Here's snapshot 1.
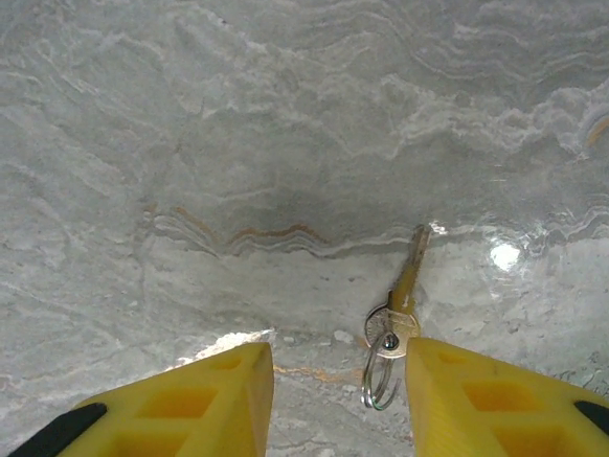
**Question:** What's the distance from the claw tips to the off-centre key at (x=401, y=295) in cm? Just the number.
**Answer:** 3.4

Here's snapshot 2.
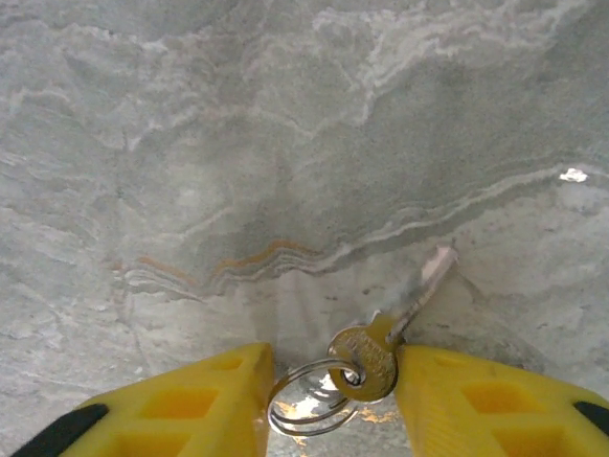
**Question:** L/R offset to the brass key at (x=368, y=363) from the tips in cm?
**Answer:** right 0.6

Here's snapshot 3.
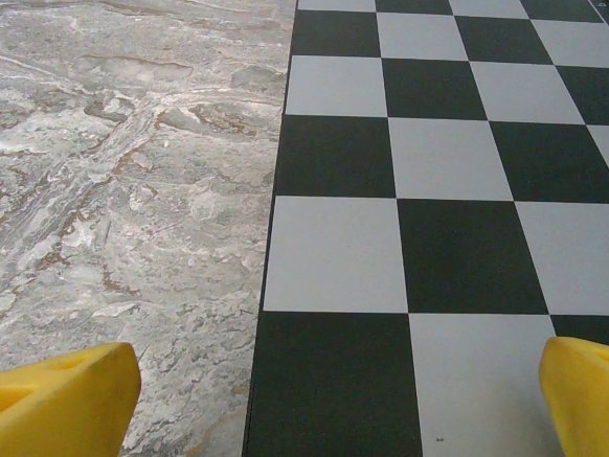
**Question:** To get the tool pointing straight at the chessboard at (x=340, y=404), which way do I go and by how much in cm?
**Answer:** left 0.0 / down 1.3

